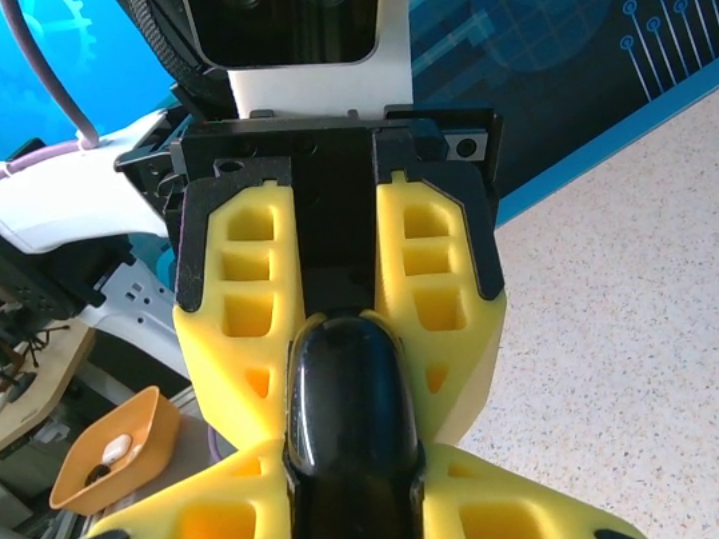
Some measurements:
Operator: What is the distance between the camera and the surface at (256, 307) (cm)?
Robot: The depth is 10.9cm.
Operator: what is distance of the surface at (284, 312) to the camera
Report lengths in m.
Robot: Looks like 0.106m.
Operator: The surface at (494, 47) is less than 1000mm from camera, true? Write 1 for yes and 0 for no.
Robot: 1
